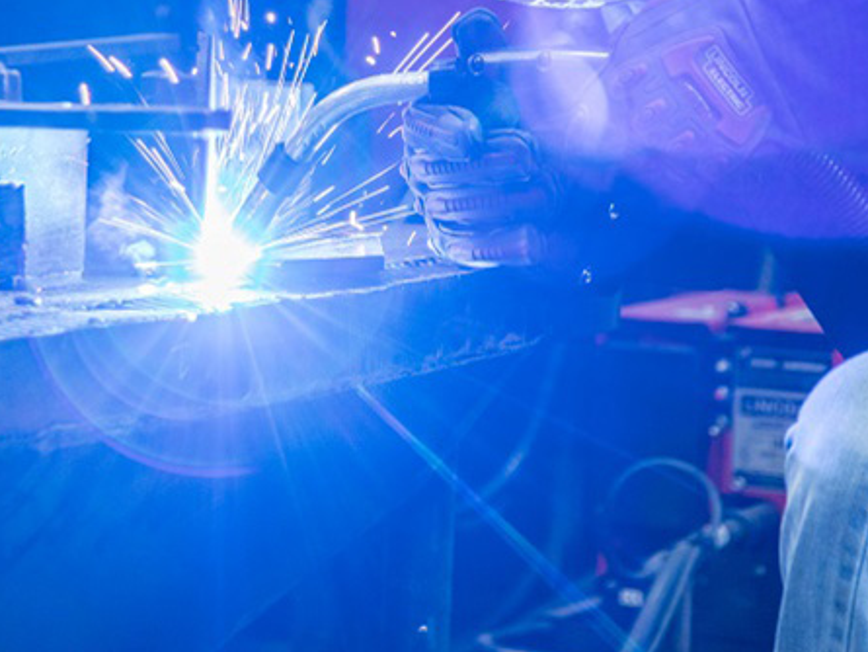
farther item, the point at (800, 198) vs the point at (611, 502)	The point at (611, 502).
the welding glove at (488, 168) to the welding torch at (383, 96) straight line	0.15m.
lens-to-welding glove at (488, 168) distance	1.58m.
viewer distance to the welding torch at (383, 96)	1.69m.
the point at (504, 176)–the point at (800, 198) distance	0.23m.
the point at (847, 266) → the point at (611, 502) length	0.61m.
camera depth of the point at (847, 266)	1.65m.
